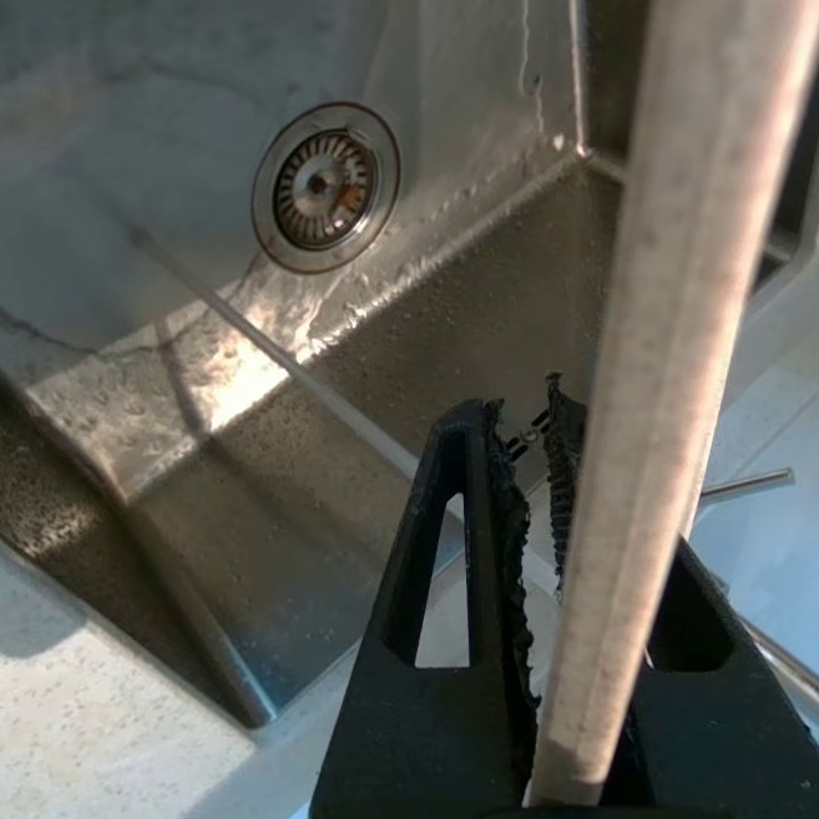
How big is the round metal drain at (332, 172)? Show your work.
Physical size ≈ 11.3 cm
Edges: (286, 265), (364, 109)
Size in pixels = √((364 - 286)² + (265 - 109)²) = 174 px
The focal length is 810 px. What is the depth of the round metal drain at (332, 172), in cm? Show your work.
Distance from the camera = focal length · physical size / size in pixels = 810 · 11.3 / 174 = 52.6 cm
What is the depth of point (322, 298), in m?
0.578
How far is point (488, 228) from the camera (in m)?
0.643
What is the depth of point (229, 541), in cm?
52.5
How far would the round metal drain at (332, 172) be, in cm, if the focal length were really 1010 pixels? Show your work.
Distance from the camera = focal length · physical size / size in pixels = 1010 · 11.3 / 174 = 65.6 cm
